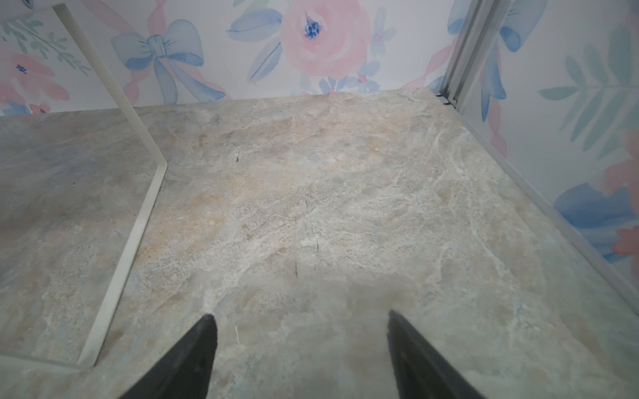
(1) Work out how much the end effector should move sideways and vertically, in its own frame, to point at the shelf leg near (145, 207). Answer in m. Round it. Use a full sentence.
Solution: It's 0.16 m to the left and 0.03 m down in the gripper's frame.
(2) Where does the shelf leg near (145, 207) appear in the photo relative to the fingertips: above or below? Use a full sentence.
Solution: In the photo, the shelf leg near (145, 207) is above the fingertips.
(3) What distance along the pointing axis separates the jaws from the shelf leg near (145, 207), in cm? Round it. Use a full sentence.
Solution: Moving straight along its axis, the tool tip reaches the level of the shelf leg near (145, 207) after 15 cm.
